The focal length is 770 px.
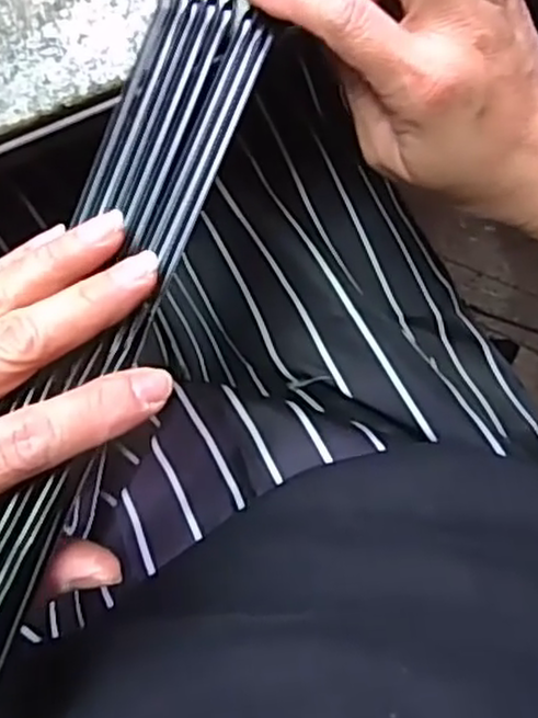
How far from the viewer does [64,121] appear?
0.882 ft

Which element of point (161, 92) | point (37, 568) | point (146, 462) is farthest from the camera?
point (146, 462)

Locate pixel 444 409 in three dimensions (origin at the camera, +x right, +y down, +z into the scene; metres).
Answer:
(0.085, 0.022, 0.388)

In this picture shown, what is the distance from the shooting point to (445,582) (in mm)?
275

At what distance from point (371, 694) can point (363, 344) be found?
18.1 cm

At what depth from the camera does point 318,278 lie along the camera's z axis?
1.278 feet

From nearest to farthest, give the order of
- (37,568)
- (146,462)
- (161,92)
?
1. (37,568)
2. (161,92)
3. (146,462)

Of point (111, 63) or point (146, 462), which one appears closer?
point (111, 63)

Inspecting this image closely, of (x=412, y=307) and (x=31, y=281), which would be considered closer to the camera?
(x=31, y=281)

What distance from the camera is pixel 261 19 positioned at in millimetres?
257

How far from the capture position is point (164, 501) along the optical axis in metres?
0.384

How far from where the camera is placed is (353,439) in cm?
37.1

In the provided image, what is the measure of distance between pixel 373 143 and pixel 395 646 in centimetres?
16.6

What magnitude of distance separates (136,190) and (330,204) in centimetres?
18.9

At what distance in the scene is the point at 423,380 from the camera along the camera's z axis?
390 mm

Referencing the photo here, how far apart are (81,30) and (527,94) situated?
6.30 inches

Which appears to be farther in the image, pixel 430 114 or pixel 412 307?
pixel 412 307

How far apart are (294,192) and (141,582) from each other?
8.06 inches

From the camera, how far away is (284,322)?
1.314 feet

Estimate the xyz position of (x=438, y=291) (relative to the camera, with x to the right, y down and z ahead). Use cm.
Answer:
(9.6, -4.0, 43.8)

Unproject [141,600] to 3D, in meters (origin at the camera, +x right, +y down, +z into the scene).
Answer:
(-0.054, 0.099, 0.348)

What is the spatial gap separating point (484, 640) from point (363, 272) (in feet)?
0.699

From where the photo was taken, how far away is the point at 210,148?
0.825ft
